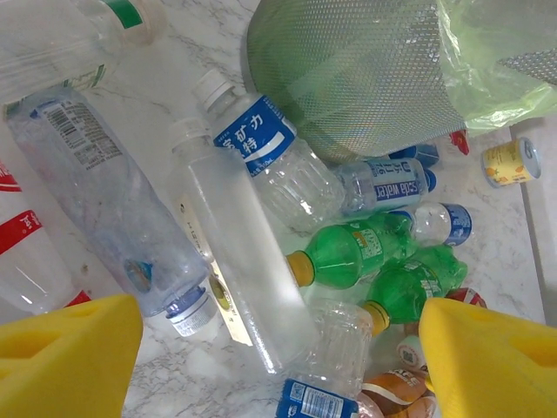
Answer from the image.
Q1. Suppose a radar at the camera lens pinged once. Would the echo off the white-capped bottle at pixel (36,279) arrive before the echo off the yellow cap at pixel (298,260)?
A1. Yes

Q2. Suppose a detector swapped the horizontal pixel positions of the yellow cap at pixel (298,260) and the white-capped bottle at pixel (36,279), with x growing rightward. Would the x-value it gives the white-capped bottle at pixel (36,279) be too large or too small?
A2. Too large

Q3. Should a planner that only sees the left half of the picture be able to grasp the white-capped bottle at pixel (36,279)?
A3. Yes

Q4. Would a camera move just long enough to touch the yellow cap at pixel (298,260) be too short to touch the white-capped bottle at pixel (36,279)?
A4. No

